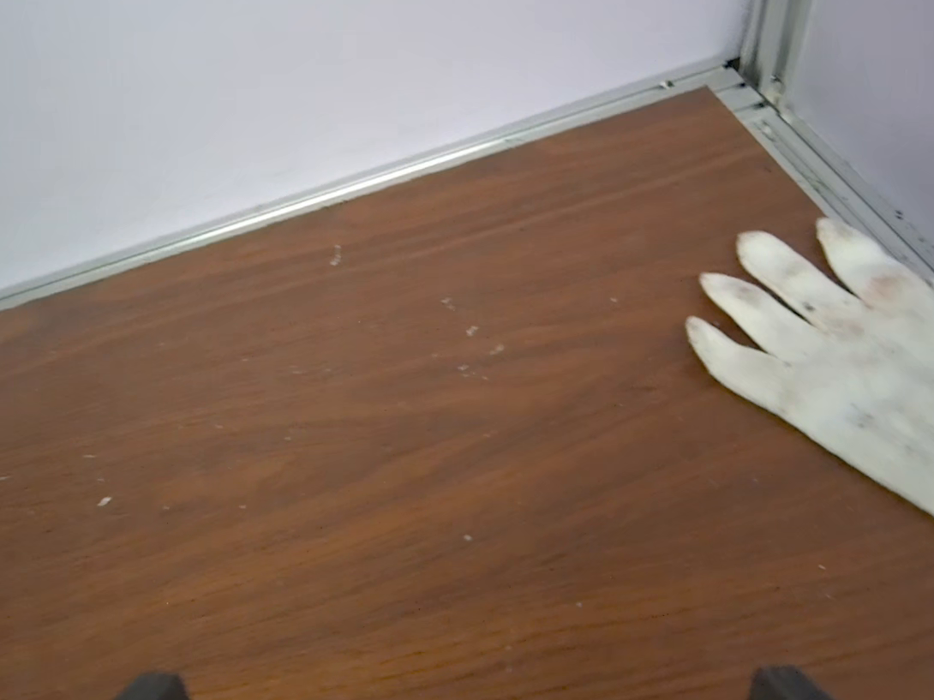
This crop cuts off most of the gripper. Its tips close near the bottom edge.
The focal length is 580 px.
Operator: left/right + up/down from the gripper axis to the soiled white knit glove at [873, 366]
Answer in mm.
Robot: right: 214 mm, then down: 45 mm
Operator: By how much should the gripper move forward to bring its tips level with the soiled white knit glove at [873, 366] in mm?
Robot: 194 mm
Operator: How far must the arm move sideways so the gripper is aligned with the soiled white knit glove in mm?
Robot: right: 214 mm
